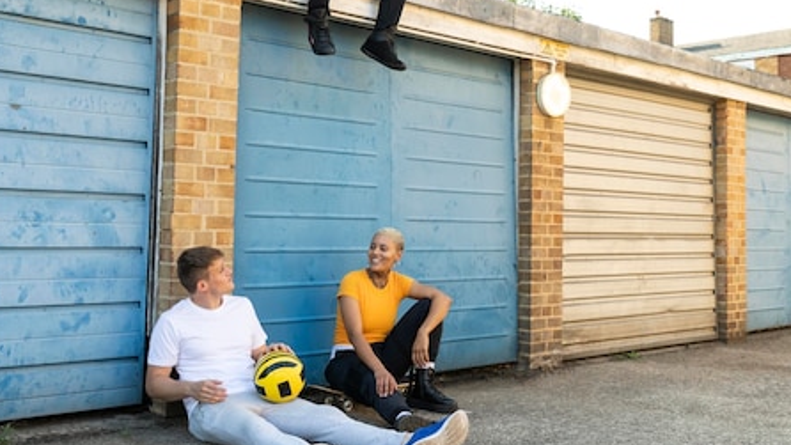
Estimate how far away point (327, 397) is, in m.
5.121
